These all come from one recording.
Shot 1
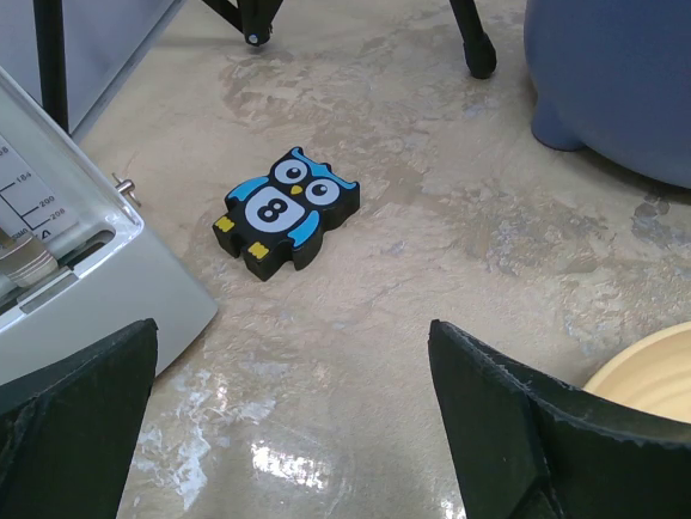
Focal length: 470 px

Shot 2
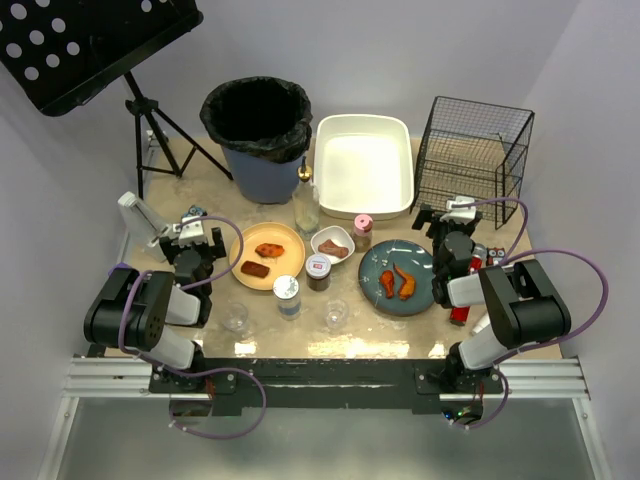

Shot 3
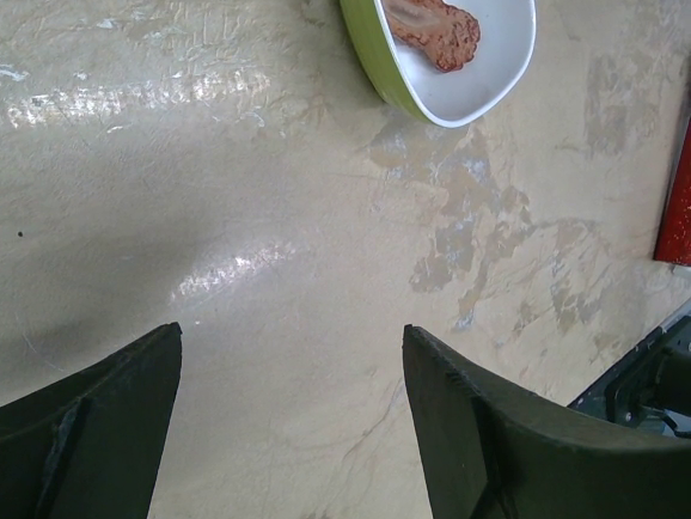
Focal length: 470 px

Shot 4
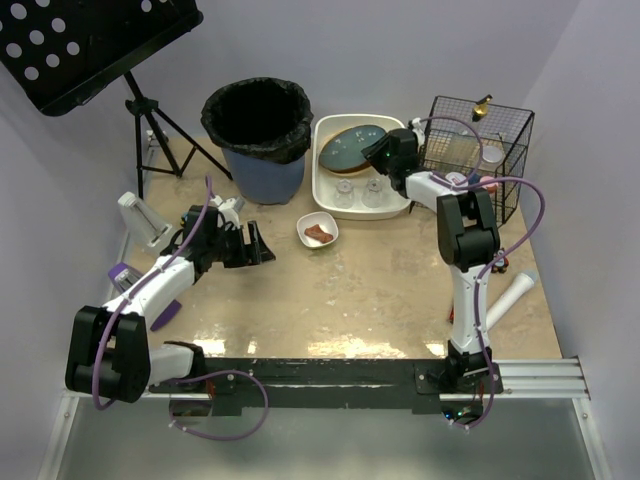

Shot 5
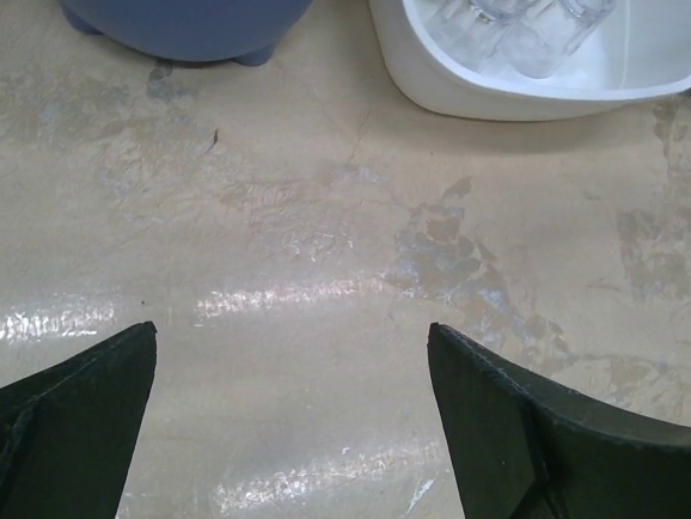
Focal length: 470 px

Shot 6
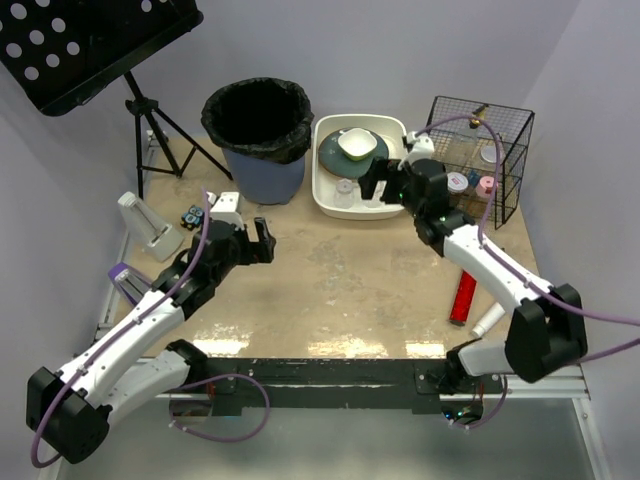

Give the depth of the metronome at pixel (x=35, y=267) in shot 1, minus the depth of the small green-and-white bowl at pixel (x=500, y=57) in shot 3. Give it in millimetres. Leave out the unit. -89
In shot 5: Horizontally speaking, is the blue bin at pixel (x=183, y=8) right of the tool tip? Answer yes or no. No.
